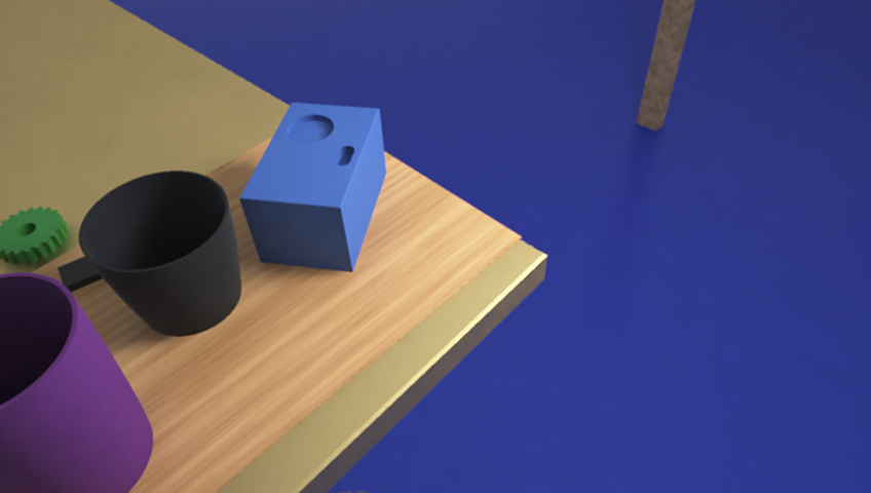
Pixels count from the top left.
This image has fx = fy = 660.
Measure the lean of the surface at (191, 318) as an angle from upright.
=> approx. 10°
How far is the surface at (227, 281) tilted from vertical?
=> approx. 9°
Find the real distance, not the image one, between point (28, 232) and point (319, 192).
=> approx. 23.2 cm
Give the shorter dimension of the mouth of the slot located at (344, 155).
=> approx. 1.1 cm
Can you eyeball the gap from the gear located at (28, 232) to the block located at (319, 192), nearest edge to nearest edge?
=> approx. 14.8 cm
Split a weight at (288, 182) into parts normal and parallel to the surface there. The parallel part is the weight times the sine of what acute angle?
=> approx. 0°
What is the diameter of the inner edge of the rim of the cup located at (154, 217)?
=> approx. 8.0 cm
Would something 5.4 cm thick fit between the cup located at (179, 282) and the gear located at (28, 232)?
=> yes
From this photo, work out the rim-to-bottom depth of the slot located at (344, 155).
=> approx. 0.8 cm
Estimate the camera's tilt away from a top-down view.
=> approx. 43°
